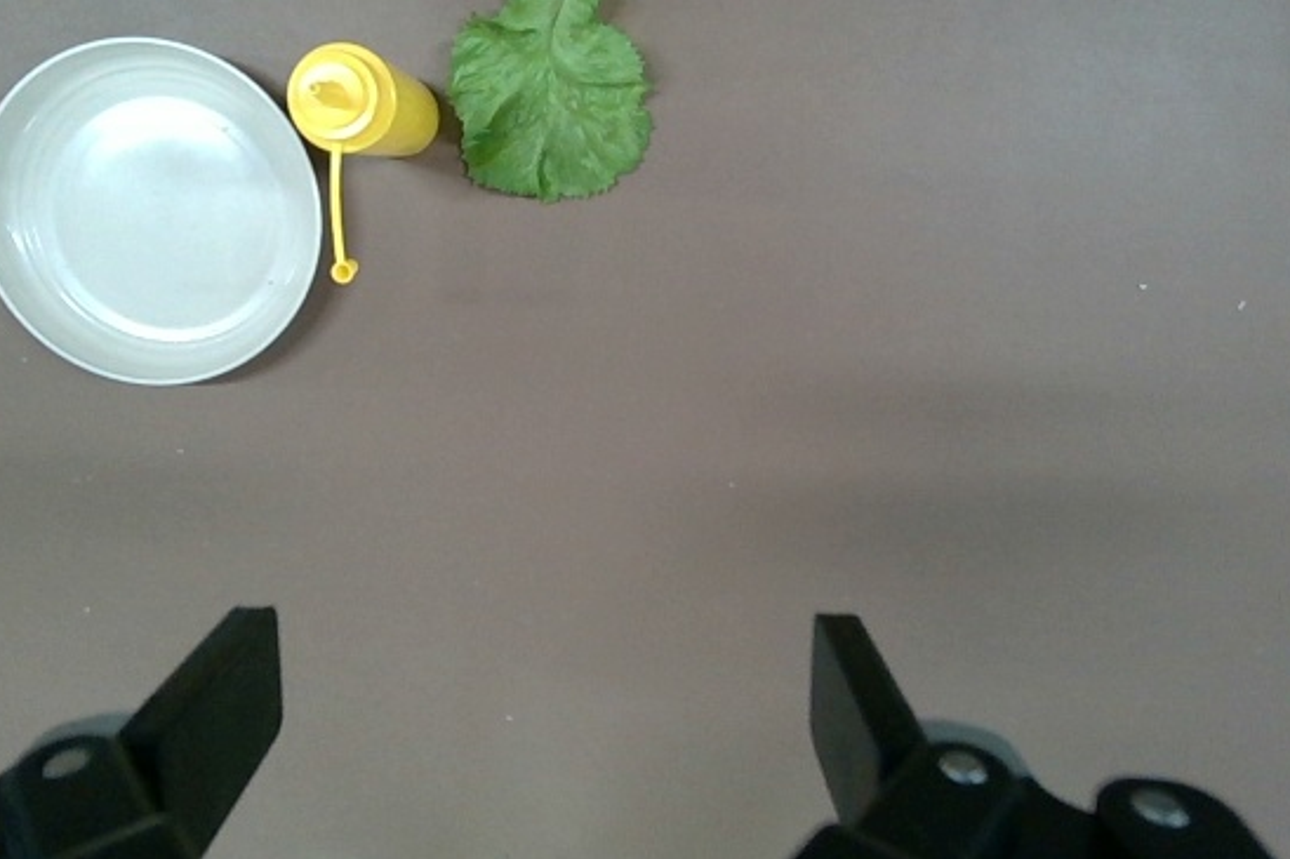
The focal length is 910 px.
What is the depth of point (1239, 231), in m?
0.560
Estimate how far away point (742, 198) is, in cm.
55.0
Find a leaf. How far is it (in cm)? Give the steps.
Location: (547, 81)
Opposite edges: (449, 81), (631, 43)
Size in the image = √((631 - 449)² + (81 - 43)²) = 186 px
True size ≈ 10.5 cm
Depth = focal length · true size / size in the image = 910 · 10.5 / 186 = 51.4 cm
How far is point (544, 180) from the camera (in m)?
0.540
